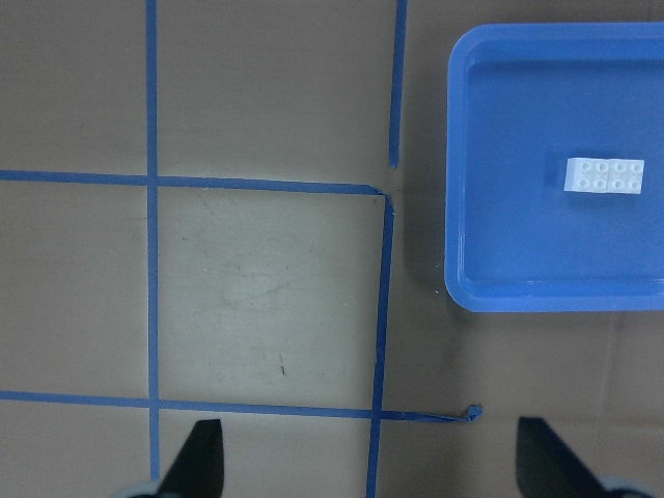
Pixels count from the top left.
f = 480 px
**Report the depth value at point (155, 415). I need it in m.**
The camera is 0.522 m from point (155, 415).

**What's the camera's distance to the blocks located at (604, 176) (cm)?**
Close to 45.3 cm.

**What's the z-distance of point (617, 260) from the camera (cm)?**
The camera is 48.6 cm from point (617, 260).

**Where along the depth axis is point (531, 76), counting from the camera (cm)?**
The depth is 46.1 cm.

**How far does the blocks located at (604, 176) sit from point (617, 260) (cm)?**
Best guess: 9.2 cm.

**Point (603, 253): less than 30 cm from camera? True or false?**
False

